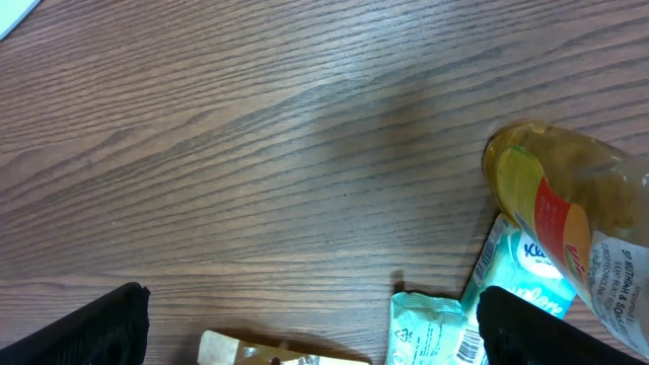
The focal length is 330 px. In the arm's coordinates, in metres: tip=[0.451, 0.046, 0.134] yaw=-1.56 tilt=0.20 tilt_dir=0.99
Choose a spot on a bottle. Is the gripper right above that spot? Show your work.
Bottle: pixel (569, 188)
Where the gripper would land: (357, 170)
Offset right in the image: about 0.080 m
Offset up in the image: about 0.026 m (as if seen from straight overhead; perspective puts the point's pixel below the landing spot)
Image right, in the arm's axes = (cos(yaw), sin(yaw)) = (cos(-1.56), sin(-1.56)) = (0.011, -1.000)
Image up, in the arm's axes = (-sin(yaw), cos(yaw)) = (1.000, 0.011)
Move = offset right * image right + offset up * image up = 0.080 * (0.011, -1.000) + 0.026 * (1.000, 0.011) = (0.027, -0.080) m
Target = tip + move = (0.451, 0.046) + (0.027, -0.080) = (0.478, -0.034) m
Distance to move = sqrt(0.027^2 + (-0.080)^2) = 0.084 m
Lined up (within 0.02 m)? 0.084 >= 0.02, so no
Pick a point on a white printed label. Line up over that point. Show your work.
White printed label: pixel (619, 273)
Where the gripper would land: (357, 170)
Offset right in the image: about 0.080 m
Offset up in the image: about 0.012 m (as if seen from straight overhead; perspective puts the point's pixel below the landing spot)
Image right, in the arm's axes = (cos(yaw), sin(yaw)) = (cos(-1.56), sin(-1.56)) = (0.011, -1.000)
Image up, in the arm's axes = (-sin(yaw), cos(yaw)) = (1.000, 0.011)
Move = offset right * image right + offset up * image up = 0.080 * (0.011, -1.000) + 0.012 * (1.000, 0.011) = (0.013, -0.080) m
Target = tip + move = (0.451, 0.046) + (0.013, -0.080) = (0.464, -0.034) m
Distance to move = sqrt(0.013^2 + (-0.080)^2) = 0.081 m
Lined up already (within 0.02 m)? 0.081 >= 0.02, so no
